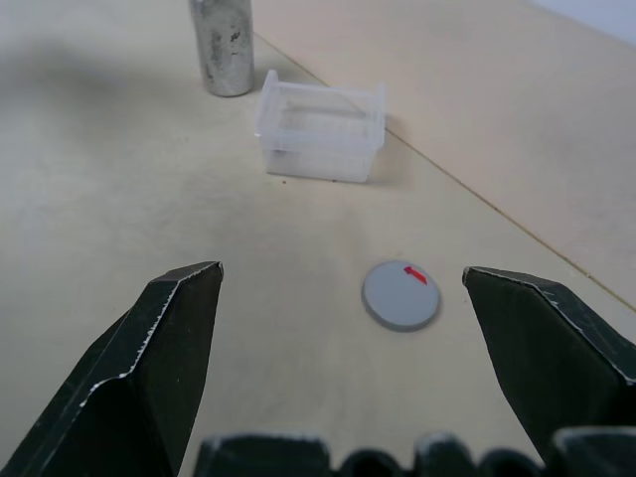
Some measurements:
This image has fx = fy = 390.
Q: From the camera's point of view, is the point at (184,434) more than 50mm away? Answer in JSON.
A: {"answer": true}
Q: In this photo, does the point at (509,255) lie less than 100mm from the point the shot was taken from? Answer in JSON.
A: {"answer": false}
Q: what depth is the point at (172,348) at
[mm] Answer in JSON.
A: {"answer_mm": 69}
